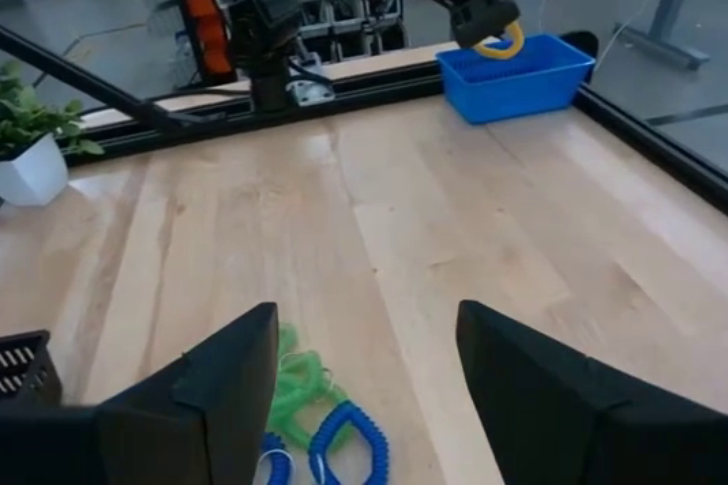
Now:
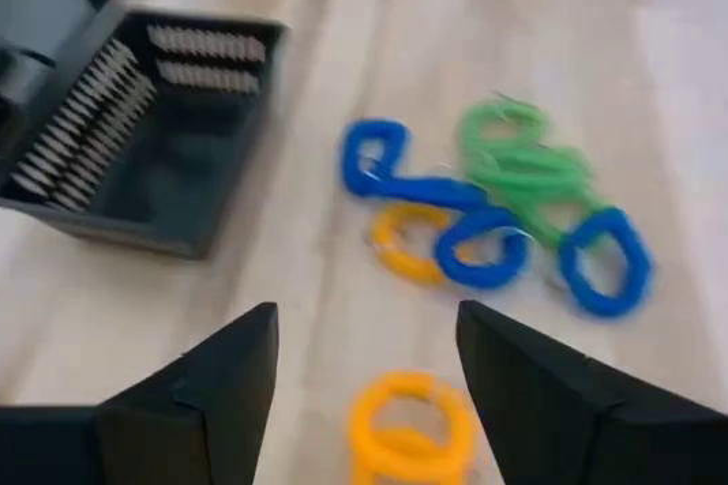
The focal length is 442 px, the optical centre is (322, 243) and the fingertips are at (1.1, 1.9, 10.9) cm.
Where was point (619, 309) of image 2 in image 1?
out of view
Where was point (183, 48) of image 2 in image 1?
out of view
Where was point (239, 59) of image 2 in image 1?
[20, 361]
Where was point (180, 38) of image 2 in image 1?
out of view
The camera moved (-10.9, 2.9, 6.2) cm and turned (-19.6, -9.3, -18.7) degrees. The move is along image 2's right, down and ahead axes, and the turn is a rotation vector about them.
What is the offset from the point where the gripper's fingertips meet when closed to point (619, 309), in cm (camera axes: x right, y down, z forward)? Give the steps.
Match in image 1: out of view, so can't triangulate
Estimated depth ≈ 21.4 cm
Right of the camera ≈ 14.6 cm
Down from the camera ≈ 3.3 cm
Offset = (right, down, depth) - fingertips = (14.6, 3.3, 21.4) - (1.1, 1.9, 10.9) = (13.5, 1.4, 10.5) cm
Between the fingers? no
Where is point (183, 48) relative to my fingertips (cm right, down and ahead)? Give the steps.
Match in image 1: out of view, so can't triangulate
Estimated depth ≈ 28.8 cm
Right of the camera = (x - centre x) · depth / focal length = (183 - 322) · 28.8 / 442 = -9.1 cm
Down from the camera = (y - centre y) · depth / focal length = (48 - 243) · 28.8 / 442 = -12.7 cm
Offset = (right, down, depth) - fingertips = (-9.1, -12.7, 28.8) - (1.1, 1.9, 10.9) = (-10.2, -14.6, 17.9) cm
Between the fingers? no
